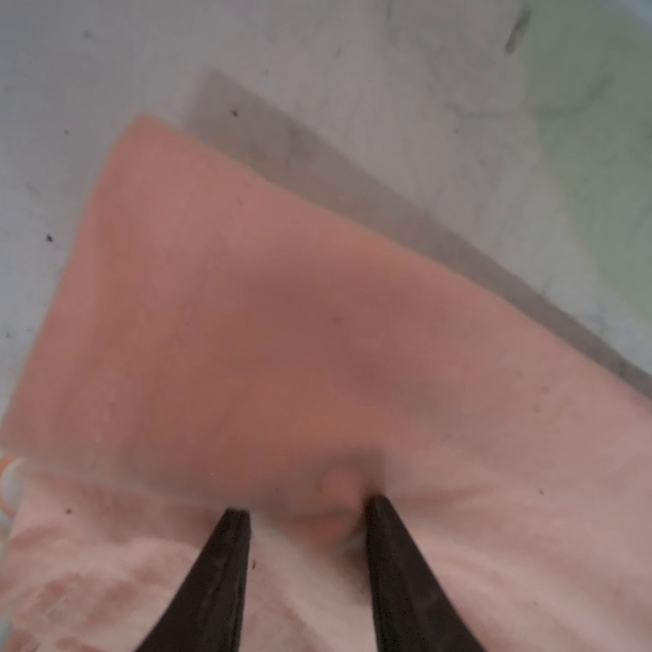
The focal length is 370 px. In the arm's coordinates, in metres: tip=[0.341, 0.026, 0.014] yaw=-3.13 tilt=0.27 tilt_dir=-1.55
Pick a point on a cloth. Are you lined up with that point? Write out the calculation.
Cloth: pixel (268, 365)
Where the gripper would land: (308, 526)
Error right in the picture ≈ -0.010 m
Error up in the picture ≈ 0.040 m
Picture right, in the arm's axes = (cos(yaw), sin(yaw)) = (cos(-3.13), sin(-3.13)) = (-1.000, -0.012)
Picture up, in the arm's axes = (-sin(yaw), cos(yaw)) = (0.012, -1.000)
Move = error right × picture right + error up × picture up = -0.010 × (-1.000, -0.012) + 0.040 × (0.012, -1.000) = (0.010, -0.040) m
Target = tip + move = (0.341, 0.026) + (0.010, -0.040) = (0.351, -0.014) m
Length of the move = √(0.010² + (-0.040)²) = 0.041 m
Lined up (within 0.02 m)? 0.041 ≥ 0.02, so no
